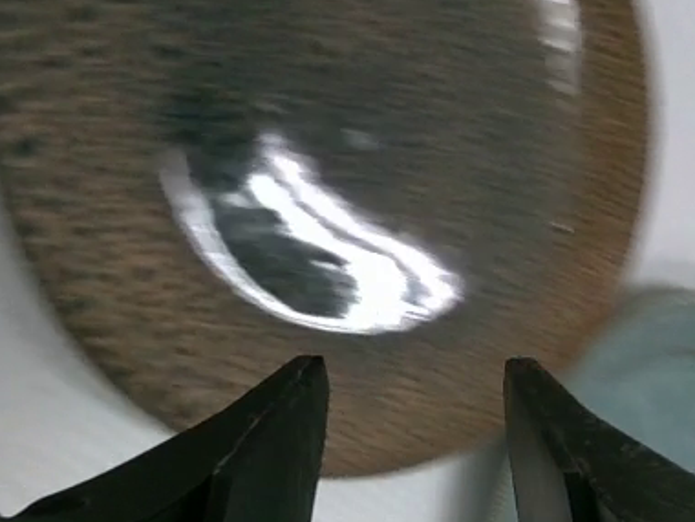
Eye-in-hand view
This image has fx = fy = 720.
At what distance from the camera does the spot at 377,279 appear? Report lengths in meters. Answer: 0.260
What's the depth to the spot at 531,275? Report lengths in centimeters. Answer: 28.1
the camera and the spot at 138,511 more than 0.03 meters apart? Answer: Yes.
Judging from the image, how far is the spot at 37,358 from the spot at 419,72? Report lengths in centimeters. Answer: 15.6
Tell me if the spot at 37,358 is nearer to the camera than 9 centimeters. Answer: No.
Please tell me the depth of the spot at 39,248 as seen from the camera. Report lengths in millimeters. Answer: 202
